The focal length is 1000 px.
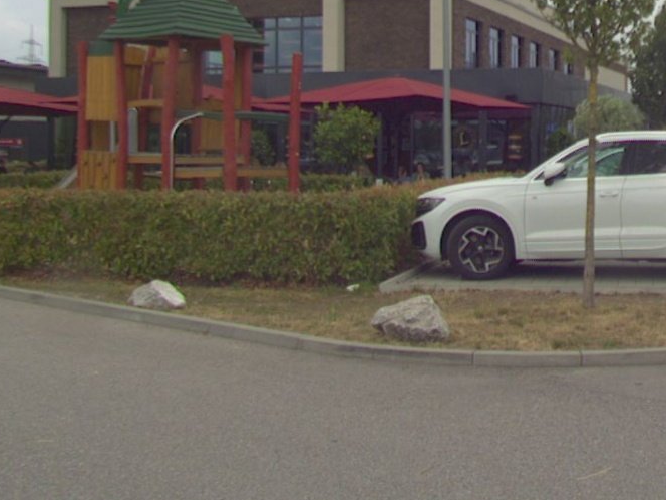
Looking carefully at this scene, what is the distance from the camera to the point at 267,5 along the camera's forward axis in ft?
109

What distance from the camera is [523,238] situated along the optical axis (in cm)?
1136

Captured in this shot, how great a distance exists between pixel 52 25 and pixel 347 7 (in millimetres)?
11288

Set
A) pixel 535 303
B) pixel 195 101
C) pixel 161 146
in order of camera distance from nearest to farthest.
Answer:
pixel 535 303 < pixel 161 146 < pixel 195 101

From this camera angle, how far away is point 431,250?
1176cm

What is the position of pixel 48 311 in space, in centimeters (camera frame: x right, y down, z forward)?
(-268, 55, 1055)

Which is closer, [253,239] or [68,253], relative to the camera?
[253,239]

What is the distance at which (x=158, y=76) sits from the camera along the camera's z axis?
58.4ft

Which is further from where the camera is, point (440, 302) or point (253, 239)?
point (253, 239)

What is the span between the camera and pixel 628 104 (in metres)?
21.5

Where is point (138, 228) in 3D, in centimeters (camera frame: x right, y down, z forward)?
(-215, -27, 1211)

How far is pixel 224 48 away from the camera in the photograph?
1651 centimetres

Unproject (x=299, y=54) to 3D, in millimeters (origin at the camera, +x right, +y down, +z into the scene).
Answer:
(-480, -2842, 15194)

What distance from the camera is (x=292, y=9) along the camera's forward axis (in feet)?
108

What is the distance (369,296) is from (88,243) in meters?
3.54

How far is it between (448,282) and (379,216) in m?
1.21

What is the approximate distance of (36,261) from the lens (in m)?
12.6

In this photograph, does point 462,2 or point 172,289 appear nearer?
point 172,289

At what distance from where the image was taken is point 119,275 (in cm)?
1233

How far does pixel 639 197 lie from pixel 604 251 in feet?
2.33

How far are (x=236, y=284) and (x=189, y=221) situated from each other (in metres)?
1.02

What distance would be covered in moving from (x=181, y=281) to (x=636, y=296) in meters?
5.19

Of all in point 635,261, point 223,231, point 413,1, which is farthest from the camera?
point 413,1
